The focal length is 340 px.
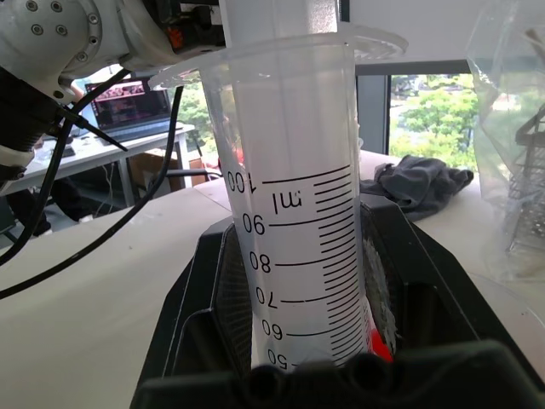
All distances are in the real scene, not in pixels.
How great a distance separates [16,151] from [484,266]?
436mm

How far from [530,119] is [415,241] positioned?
0.322 m

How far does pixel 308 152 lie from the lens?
72 mm

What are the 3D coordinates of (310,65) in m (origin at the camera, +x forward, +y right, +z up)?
(0.069, 0.009, 0.029)

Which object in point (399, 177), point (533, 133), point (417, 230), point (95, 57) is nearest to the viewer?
point (417, 230)

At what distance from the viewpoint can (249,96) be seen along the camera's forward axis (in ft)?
0.231

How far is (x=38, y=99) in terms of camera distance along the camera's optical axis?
20.4 cm

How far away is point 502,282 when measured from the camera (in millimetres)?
343

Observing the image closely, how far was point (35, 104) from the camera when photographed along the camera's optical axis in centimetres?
20.4

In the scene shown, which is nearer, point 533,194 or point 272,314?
point 272,314

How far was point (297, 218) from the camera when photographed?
0.245 feet

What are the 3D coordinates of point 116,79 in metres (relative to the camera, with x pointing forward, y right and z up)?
(0.236, -0.108, 0.089)

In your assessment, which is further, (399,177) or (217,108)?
(399,177)

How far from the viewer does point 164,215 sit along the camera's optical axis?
1.791ft

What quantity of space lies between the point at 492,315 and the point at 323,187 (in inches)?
1.57

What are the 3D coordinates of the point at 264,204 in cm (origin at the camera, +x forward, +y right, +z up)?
(7.6, -0.1, 0.0)

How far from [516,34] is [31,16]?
39.2 centimetres

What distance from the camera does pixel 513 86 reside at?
0.310 m

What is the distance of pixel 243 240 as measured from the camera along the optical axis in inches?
3.24

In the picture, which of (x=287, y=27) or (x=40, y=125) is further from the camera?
(x=40, y=125)

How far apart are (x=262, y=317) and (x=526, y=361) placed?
0.055 meters

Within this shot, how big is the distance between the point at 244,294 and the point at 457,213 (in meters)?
0.478

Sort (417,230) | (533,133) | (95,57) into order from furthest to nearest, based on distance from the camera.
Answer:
(533,133) → (95,57) → (417,230)
